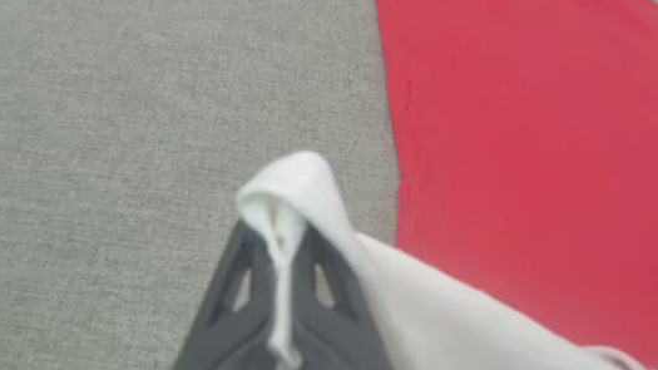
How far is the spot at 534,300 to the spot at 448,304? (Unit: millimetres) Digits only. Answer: 134
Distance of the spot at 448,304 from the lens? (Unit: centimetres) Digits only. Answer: 10
